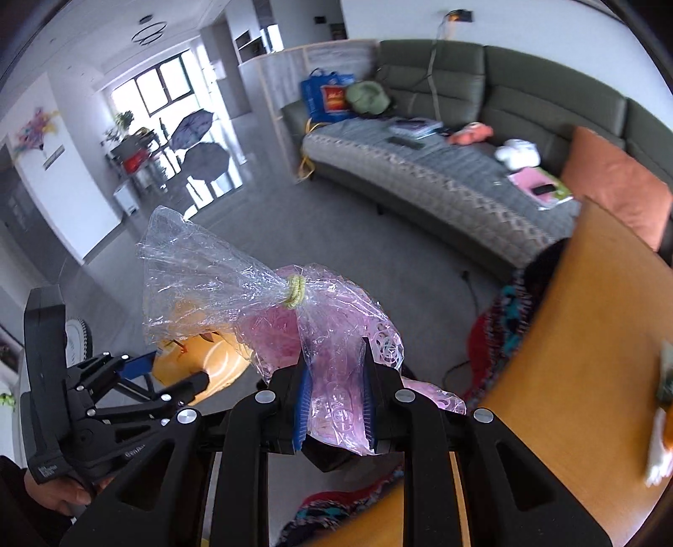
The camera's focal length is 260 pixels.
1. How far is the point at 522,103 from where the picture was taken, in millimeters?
The depth is 737 mm.
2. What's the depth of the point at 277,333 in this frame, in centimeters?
About 12.9 cm.
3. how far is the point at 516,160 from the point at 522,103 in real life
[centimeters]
That's roughly 38.9 cm.
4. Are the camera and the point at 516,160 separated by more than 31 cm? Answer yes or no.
Yes.
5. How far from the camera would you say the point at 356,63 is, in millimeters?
1357 mm from the camera.
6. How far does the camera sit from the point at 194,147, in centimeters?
Roughly 344.2 cm from the viewpoint.
